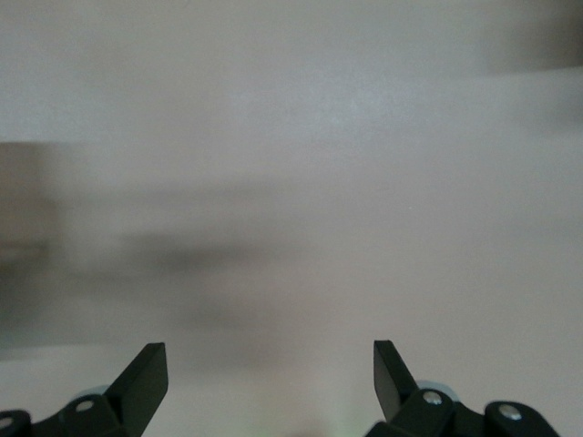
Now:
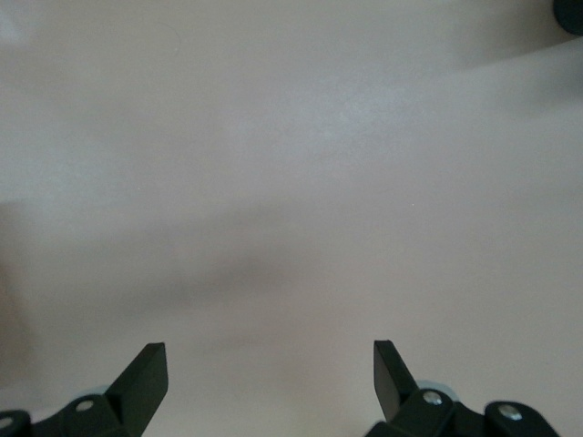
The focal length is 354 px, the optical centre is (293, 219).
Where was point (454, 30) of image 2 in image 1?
[484, 31]
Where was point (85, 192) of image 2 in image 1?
[65, 141]
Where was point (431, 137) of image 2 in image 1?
[440, 141]
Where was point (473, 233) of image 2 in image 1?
[465, 246]
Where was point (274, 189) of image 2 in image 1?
[269, 170]
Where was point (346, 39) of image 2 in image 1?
[370, 21]
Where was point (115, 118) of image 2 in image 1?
[108, 66]
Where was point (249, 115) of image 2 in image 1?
[254, 86]
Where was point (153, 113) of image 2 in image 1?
[151, 67]
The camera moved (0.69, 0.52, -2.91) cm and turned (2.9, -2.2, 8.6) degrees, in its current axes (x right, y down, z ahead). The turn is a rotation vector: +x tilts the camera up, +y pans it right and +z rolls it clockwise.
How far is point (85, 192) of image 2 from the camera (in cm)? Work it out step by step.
Match in image 1: (65, 141)
Lens distortion: small
Without the rotation = (65, 141) rotated by (-2.9, 2.2, -8.6) degrees = (78, 194)
Shift in x = 78 - 85 = -7 px, too small to triangulate
Depth ~ 59.2 cm
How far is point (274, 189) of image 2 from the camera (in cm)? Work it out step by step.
Match in image 1: (269, 170)
Lens distortion: small
Without the rotation = (269, 170) rotated by (-2.9, 2.2, -8.6) degrees = (277, 191)
Shift in x = 277 - 274 = 3 px, too small to triangulate
Depth ~ 58.8 cm
